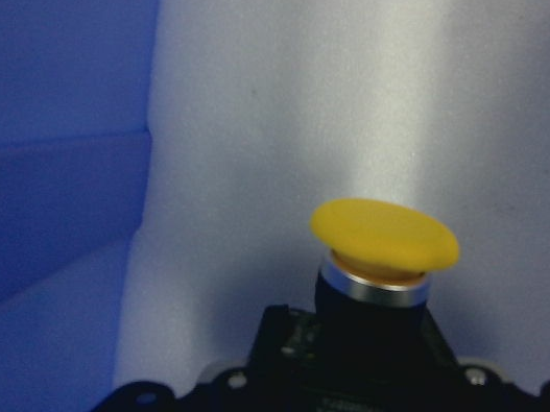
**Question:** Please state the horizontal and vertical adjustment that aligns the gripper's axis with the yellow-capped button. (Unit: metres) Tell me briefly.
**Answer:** Move 0.010 m to the right and 0.037 m up to align with the yellow-capped button.

